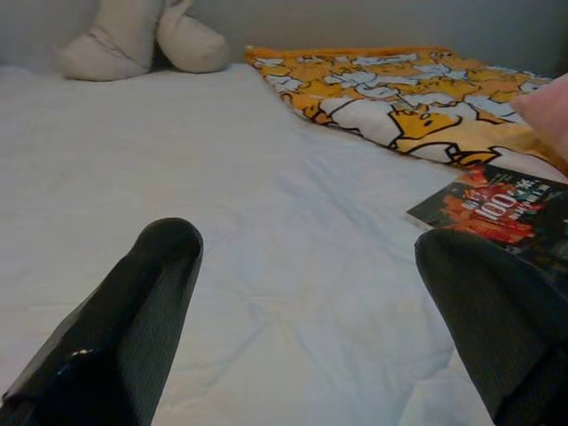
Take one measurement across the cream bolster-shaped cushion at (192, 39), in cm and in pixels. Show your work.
True span ≈ 13.9 cm
Endpoints: (170, 60), (207, 26)
Span in the image = √((207 − 170)² + (60 − 26)²) = 50 px
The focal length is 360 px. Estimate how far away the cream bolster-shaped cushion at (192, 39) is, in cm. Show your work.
Distance = focal length × true span ÷ span in the image = 360 × 13.9 ÷ 50 = 100.1 cm
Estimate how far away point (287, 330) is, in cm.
29.8
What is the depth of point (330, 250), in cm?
37.9
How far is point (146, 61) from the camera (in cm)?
100.7
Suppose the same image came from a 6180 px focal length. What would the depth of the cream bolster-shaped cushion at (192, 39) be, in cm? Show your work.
Distance = focal length × true span ÷ span in the image = 6180 × 13.9 ÷ 50 = 1718.0 cm
